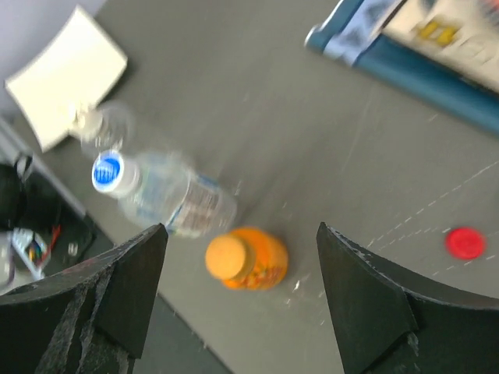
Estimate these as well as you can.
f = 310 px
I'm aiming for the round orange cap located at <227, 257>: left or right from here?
left

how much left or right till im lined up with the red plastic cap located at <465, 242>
right by 21.9 centimeters

